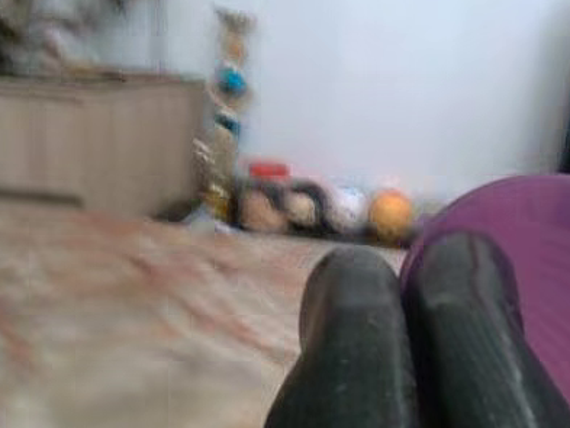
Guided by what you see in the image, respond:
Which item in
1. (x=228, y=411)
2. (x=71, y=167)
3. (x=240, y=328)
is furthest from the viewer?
(x=71, y=167)

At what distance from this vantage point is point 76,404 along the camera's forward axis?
16.20 inches

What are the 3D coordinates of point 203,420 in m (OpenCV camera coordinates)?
(-0.055, 0.139, 0.398)

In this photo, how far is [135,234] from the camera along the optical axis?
2.594 ft

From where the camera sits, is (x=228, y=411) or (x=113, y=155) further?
(x=113, y=155)

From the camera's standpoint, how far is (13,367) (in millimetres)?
453

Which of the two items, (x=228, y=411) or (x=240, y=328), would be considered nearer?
(x=228, y=411)

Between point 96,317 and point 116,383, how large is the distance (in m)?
0.120

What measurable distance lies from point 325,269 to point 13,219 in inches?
31.47

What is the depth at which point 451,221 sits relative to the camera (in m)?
0.112

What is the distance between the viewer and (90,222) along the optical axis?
81.6 centimetres

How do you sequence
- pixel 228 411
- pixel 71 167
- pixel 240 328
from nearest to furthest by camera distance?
pixel 228 411 → pixel 240 328 → pixel 71 167

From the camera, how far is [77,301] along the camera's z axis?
57.4 cm

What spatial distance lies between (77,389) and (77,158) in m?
0.583

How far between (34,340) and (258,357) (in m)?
0.180

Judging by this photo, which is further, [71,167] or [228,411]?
[71,167]

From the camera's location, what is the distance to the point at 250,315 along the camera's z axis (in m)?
0.568

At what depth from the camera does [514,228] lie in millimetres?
114

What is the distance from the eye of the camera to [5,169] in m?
0.969

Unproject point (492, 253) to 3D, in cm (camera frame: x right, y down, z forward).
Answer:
(3.3, 0.6, 9.1)

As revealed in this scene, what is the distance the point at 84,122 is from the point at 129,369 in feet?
1.868

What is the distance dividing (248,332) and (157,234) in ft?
1.011

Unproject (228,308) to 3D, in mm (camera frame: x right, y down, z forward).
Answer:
(-55, 93, 579)
